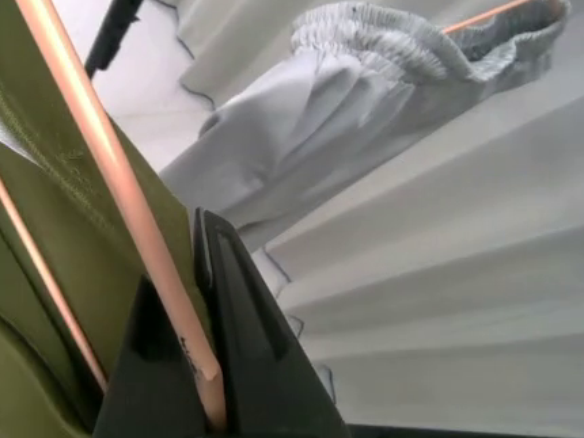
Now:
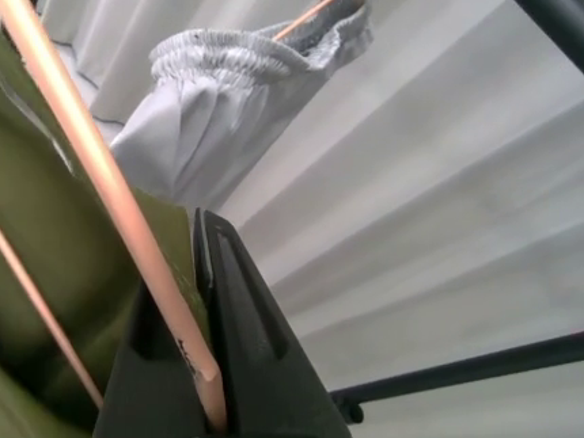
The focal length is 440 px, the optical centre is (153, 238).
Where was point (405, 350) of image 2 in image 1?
[462, 395]
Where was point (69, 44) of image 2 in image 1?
[174, 6]
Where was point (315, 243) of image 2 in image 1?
[390, 262]
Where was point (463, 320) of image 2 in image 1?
[540, 381]
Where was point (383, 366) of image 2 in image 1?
[432, 406]
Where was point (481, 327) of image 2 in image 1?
[560, 394]
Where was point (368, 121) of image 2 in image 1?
[486, 144]
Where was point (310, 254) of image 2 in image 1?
[381, 272]
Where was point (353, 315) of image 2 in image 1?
[413, 345]
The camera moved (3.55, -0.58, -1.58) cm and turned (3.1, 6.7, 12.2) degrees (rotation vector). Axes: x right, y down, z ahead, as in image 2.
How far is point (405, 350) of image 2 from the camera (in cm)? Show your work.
Match in image 1: (462, 395)
Lens distortion: too large to triangulate
Depth by eye ≈ 110.6 cm
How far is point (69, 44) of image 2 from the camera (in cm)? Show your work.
Match in image 1: (174, 6)
Lens distortion: small
Without the rotation = (174, 6) rotated by (-3.1, -6.7, -12.2) degrees = (77, 40)
Disparity in x = 77 - 69 = 8 px, too small to triangulate
Depth by eye ≈ 169.9 cm
